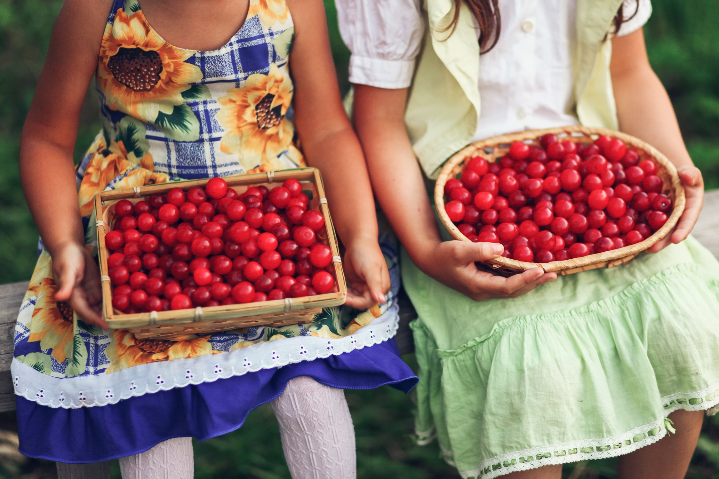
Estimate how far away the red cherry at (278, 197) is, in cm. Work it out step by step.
Edge pixels: (268, 197), (291, 197)
Actual size: about 2.3 cm
Apparent size = 291 - 268 = 23 px
Focal length: about 1800 px
Distance = focal length * actual size / apparent size = 1800 * 2.3 / 23 = 180.0 cm
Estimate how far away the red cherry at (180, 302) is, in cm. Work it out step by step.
Edge pixels: (170, 302), (192, 302)
Actual size: about 2.1 cm
Apparent size = 192 - 170 = 22 px
Distance = focal length * actual size / apparent size = 1800 * 2.1 / 22 = 171.8 cm
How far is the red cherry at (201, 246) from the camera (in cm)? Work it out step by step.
Edge pixels: (201, 236), (201, 257)
Actual size: about 2.1 cm
Apparent size = 257 - 236 = 21 px
Distance = focal length * actual size / apparent size = 1800 * 2.1 / 21 = 180.0 cm
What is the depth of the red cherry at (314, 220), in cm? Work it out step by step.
Edge pixels: (302, 221), (324, 220)
Actual size: about 2.2 cm
Apparent size = sqrt((324 - 302)^2 + (221 - 220)^2) = 22 px
Distance = focal length * actual size / apparent size = 1800 * 2.2 / 22 = 180.0 cm
